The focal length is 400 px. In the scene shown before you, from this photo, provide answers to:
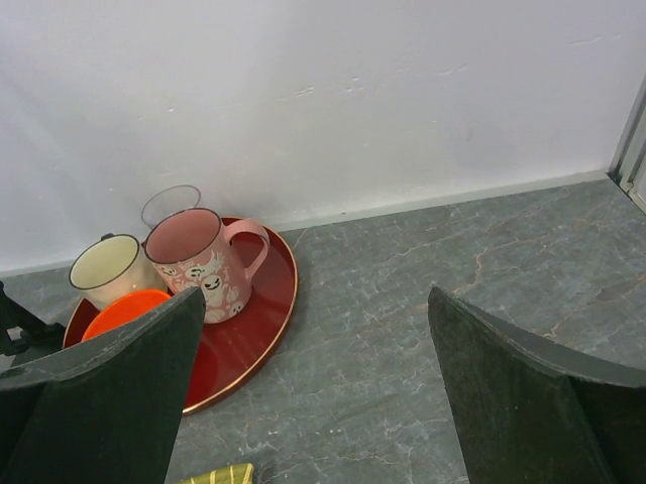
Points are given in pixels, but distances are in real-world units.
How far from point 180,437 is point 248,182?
336 mm

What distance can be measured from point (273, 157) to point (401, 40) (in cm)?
21.7

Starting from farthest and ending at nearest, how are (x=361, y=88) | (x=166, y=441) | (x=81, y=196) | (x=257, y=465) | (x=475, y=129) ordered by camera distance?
(x=81, y=196) > (x=475, y=129) > (x=361, y=88) > (x=257, y=465) > (x=166, y=441)

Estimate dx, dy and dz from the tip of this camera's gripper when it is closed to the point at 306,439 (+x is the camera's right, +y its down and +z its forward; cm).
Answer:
(-1.2, 16.4, 22.1)

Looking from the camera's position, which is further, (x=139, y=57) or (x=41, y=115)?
(x=41, y=115)

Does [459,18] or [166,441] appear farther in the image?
[459,18]

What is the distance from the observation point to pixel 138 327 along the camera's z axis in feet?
0.339

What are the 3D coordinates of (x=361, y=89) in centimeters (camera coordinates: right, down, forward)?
(4.9, -18.7, 47.8)

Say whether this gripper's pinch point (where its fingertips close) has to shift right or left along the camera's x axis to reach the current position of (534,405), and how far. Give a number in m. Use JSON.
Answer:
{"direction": "right", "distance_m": 0.044}

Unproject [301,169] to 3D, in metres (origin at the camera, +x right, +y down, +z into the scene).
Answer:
(-0.028, -0.103, 0.557)

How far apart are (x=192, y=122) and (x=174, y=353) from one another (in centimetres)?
44.4

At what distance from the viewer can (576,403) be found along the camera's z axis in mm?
64

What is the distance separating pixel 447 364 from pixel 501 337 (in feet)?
0.125

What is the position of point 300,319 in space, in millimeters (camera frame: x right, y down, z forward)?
(-25, 90, 468)

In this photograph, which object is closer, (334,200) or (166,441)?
(166,441)

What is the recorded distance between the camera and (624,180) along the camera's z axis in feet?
1.751

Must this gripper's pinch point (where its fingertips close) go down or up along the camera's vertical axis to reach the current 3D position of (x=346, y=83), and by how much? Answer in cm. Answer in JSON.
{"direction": "up", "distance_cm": 21.3}

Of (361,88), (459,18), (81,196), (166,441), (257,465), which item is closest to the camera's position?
(166,441)

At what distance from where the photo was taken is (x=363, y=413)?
37.6 centimetres

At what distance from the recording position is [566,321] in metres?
0.400

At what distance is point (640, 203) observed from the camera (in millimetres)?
500

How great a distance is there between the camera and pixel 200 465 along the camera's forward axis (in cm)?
37.2

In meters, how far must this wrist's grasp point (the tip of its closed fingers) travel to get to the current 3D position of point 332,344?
0.301

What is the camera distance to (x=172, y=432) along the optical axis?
0.117 metres

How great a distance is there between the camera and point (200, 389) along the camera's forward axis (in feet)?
1.376

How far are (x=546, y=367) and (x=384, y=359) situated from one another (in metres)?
0.351

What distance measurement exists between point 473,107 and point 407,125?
85 millimetres
